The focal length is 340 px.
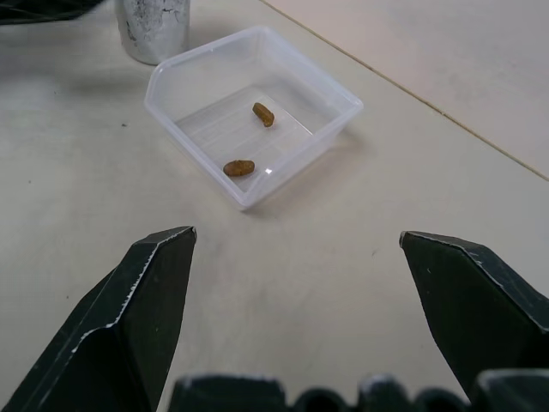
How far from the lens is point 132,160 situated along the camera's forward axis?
0.733ft

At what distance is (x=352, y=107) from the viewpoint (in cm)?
27.1

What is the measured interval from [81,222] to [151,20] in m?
0.155

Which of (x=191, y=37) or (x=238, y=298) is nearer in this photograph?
(x=238, y=298)

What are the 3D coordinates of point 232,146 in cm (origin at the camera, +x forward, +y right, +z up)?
(24.6, -2.7, 4.3)

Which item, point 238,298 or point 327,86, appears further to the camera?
point 327,86

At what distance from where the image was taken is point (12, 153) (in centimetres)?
20.8

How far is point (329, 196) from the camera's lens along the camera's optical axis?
0.788ft

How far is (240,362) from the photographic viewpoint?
0.171m

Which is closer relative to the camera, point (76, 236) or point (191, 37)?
point (76, 236)

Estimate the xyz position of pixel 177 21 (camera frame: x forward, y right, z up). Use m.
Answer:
(0.258, -0.071, 0.141)

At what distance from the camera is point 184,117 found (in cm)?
25.0

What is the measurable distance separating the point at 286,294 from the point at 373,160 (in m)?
0.134

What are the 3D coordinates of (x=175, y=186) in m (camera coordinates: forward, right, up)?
(0.219, -0.061, 0.012)

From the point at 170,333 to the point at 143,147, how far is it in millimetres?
178

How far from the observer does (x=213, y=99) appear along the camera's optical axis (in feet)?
0.873

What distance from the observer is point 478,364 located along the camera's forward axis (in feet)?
0.229

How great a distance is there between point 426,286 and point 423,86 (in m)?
0.302

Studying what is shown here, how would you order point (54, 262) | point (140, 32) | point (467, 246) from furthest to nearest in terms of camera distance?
point (140, 32)
point (54, 262)
point (467, 246)

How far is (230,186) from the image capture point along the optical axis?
0.698ft

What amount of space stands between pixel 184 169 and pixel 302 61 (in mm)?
152

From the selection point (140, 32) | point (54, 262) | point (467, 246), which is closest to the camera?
point (467, 246)

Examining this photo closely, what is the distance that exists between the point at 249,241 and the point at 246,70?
159mm
